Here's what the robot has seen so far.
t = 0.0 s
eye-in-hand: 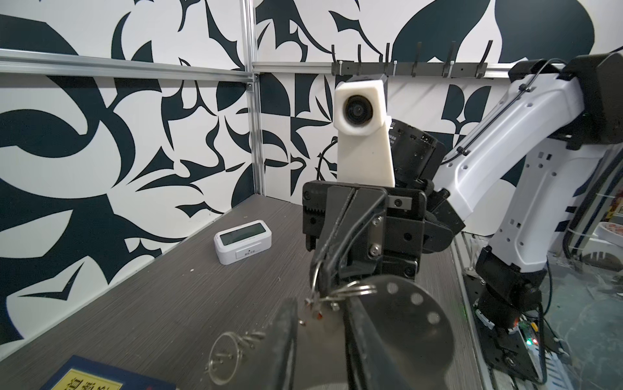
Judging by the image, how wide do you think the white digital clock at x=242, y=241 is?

8.4 centimetres

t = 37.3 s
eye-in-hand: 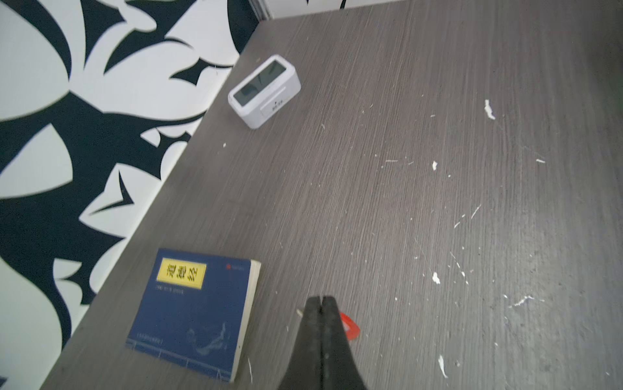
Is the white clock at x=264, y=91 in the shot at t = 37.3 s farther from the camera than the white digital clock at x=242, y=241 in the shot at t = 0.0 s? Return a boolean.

false

